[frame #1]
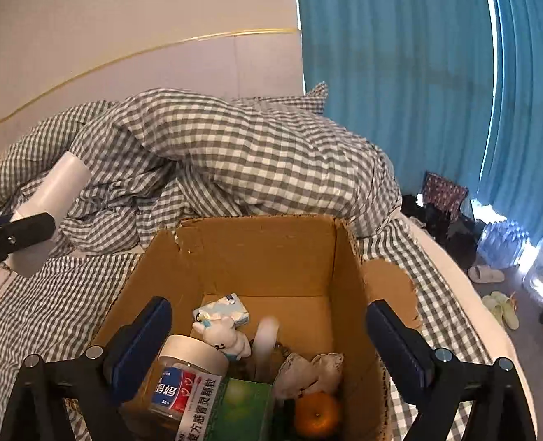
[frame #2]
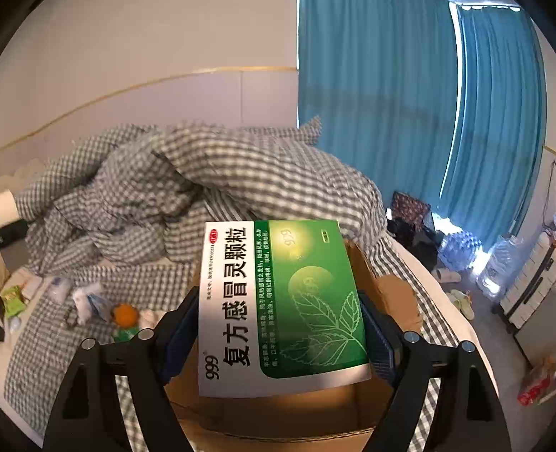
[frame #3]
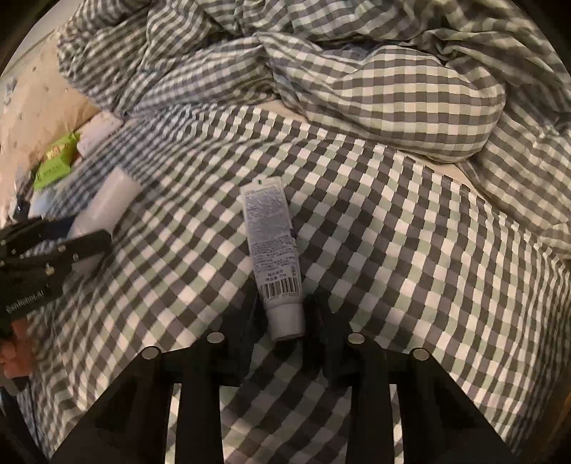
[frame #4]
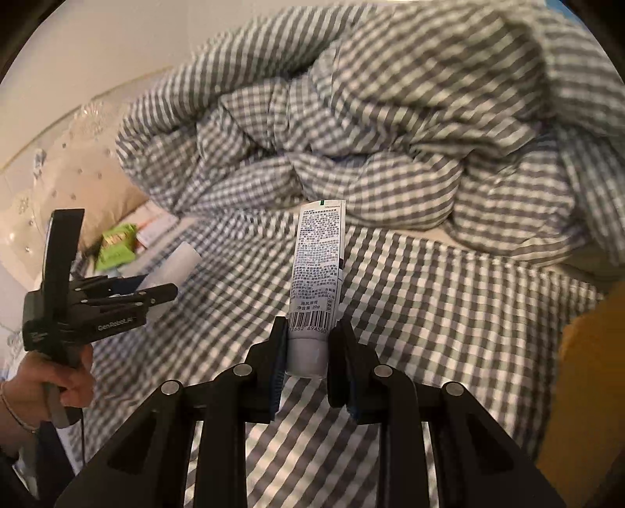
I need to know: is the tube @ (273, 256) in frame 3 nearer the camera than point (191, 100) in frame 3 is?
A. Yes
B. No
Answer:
A
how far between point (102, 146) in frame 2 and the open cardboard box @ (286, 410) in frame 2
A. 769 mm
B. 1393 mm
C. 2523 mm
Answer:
A
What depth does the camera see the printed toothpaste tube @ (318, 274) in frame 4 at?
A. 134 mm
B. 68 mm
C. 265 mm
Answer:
A
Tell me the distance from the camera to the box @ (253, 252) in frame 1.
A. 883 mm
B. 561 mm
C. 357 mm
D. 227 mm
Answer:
C
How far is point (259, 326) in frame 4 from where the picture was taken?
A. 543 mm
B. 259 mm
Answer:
B
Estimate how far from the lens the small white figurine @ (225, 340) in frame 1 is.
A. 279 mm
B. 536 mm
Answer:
A
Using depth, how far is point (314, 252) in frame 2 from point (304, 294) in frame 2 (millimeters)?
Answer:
23 mm
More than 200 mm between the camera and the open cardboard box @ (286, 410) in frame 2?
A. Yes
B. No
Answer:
A
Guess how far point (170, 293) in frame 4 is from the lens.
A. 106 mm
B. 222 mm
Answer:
B
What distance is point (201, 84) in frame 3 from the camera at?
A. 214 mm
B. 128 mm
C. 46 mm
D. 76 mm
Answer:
A
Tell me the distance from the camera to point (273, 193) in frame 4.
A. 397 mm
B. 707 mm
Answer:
A
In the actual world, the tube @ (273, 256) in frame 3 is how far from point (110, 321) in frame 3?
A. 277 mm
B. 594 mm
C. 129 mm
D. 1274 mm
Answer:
C
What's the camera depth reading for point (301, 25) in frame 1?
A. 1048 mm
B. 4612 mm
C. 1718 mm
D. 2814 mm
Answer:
A
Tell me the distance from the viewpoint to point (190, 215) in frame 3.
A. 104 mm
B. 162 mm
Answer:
B
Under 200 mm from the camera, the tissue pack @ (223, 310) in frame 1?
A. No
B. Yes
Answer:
A
